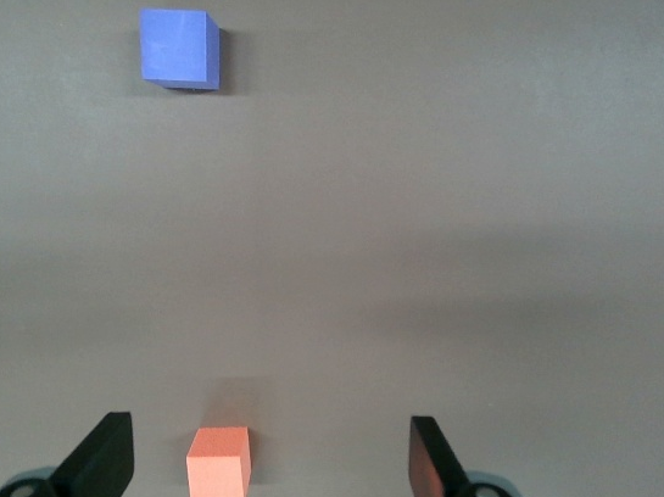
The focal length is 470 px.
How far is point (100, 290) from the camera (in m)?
0.529
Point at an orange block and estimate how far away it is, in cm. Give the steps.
Pixel: (218, 457)
Opposite edges: (188, 467), (250, 466)
Span in pixels = √((250 − 188)² + (467 − 466)²) = 62 px
Real span ≈ 7.0 cm
Distance from the camera = focal length × real span / span in pixels = 470 × 7.0 / 62 = 53.1 cm
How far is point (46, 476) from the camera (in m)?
0.114
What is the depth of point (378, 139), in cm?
49.1
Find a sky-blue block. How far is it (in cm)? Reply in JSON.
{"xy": [179, 38], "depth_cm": 41.5}
